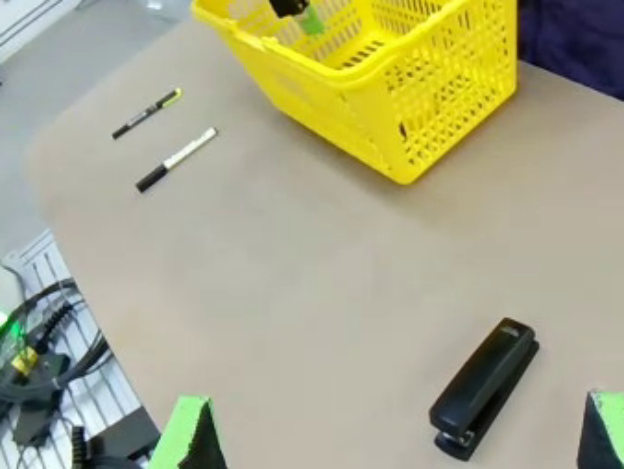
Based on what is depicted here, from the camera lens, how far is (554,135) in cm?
68.4

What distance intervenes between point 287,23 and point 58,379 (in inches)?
23.38

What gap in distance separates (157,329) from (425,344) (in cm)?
30.8

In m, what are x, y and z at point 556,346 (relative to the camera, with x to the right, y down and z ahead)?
(0.205, 0.097, 0.537)

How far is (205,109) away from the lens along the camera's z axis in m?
0.981

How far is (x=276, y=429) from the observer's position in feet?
1.955

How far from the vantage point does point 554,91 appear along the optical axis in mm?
726

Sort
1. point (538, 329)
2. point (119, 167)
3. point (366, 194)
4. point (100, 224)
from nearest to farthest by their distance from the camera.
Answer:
point (538, 329)
point (366, 194)
point (100, 224)
point (119, 167)

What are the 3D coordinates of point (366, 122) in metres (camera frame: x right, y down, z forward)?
(0.051, -0.107, 0.635)

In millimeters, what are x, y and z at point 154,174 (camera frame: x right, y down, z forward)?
(-220, -81, 913)

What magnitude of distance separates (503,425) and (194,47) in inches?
34.06

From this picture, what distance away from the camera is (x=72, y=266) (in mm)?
870

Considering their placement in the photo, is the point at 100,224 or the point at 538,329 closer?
the point at 538,329

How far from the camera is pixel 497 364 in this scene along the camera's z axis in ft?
1.664

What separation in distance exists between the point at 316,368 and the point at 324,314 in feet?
0.192

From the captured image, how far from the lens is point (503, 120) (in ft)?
2.387

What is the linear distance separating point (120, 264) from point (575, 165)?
1.816ft

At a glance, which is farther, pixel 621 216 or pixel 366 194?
pixel 366 194

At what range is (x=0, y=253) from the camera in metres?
2.600

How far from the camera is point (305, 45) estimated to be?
0.889 metres

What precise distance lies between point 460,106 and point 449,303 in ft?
0.709

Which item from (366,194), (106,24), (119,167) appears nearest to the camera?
(366,194)
